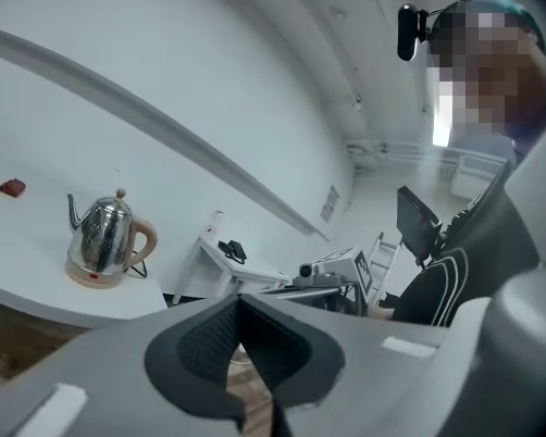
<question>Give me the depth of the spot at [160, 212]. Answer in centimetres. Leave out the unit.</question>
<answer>108.4</answer>
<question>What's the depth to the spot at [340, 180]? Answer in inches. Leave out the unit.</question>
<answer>107.3</answer>
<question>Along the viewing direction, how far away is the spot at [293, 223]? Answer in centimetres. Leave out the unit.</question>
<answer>224.3</answer>
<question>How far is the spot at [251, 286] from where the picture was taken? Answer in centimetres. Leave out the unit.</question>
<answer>197.7</answer>
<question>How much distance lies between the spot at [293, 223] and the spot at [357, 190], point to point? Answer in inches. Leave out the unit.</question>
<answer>69.0</answer>
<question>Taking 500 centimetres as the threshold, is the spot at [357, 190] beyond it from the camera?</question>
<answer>no</answer>
